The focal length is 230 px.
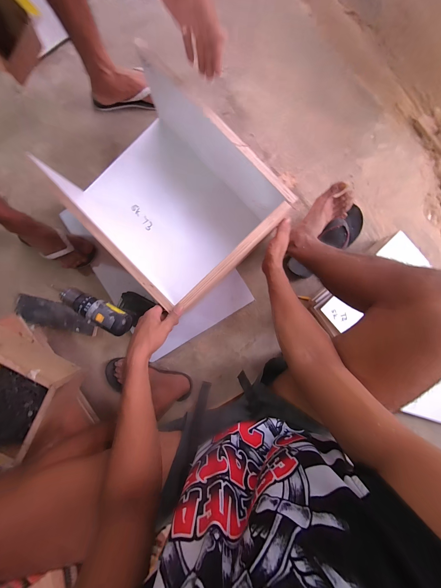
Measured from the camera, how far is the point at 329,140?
0.745 metres

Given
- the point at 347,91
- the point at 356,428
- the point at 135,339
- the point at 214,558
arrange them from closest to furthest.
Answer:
the point at 214,558
the point at 356,428
the point at 135,339
the point at 347,91

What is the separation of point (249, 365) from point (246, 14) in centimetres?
106.9

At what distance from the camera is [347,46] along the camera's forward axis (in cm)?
77.6

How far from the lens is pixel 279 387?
0.484 metres

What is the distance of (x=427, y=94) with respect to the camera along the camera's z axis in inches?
31.37

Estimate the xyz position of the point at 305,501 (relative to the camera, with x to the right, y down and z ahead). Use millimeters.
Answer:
(82, 201, 219)

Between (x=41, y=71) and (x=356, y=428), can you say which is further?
(x=41, y=71)

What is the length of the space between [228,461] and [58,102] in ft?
3.412

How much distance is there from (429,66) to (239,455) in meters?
1.345

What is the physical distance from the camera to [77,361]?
2.345 ft

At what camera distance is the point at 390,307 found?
1.117 ft

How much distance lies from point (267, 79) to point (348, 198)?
1.499 feet

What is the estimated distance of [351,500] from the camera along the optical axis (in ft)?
0.643

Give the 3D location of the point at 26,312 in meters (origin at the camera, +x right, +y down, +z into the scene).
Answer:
(-0.598, 0.058, 0.697)

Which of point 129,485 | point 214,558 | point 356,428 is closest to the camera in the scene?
point 214,558

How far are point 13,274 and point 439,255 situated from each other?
1.417 metres

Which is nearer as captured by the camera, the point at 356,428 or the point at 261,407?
the point at 356,428

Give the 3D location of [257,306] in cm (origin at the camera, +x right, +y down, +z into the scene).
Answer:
(11.7, 3.9, 70.5)

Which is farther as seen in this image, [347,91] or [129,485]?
[347,91]

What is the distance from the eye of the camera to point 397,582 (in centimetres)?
14.9

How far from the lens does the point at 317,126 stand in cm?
73.8

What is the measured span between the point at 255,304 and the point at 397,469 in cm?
52.1
